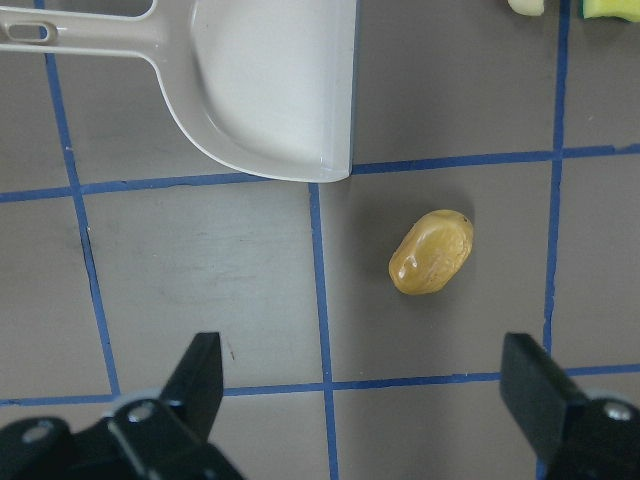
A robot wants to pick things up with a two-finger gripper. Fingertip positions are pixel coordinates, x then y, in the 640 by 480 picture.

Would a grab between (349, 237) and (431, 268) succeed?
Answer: No

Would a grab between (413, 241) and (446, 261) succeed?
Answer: No

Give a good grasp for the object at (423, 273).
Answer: [[397, 231], [462, 271]]

